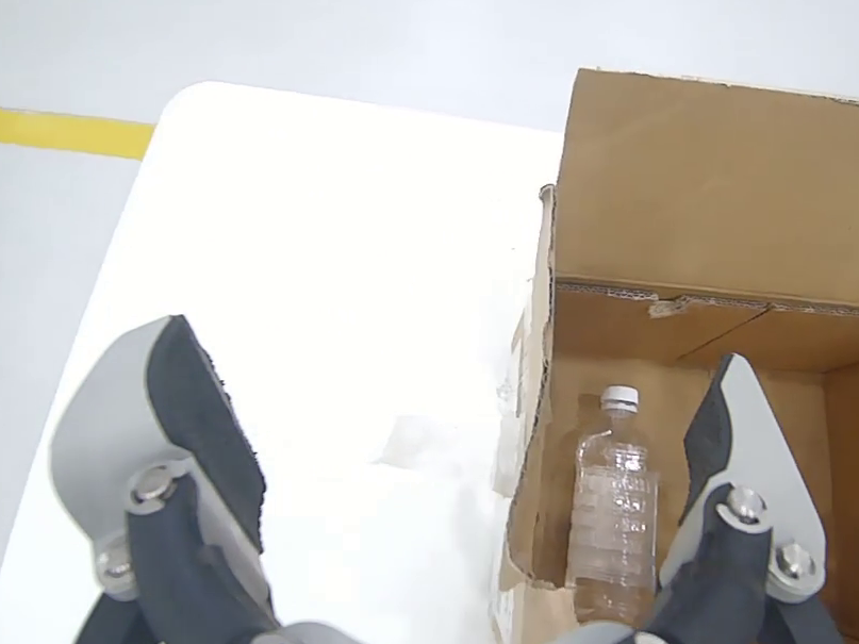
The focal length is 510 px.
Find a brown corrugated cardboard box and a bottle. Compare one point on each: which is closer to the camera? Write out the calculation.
Brown corrugated cardboard box: at (841, 245), depth: about 29.8 cm
Bottle: at (609, 576), depth: about 37.7 cm
Compare the depths: 29.8 < 37.7
Closer to the camera: brown corrugated cardboard box
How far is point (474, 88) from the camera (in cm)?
125.4
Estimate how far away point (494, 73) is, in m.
1.268
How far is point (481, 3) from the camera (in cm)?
132.3
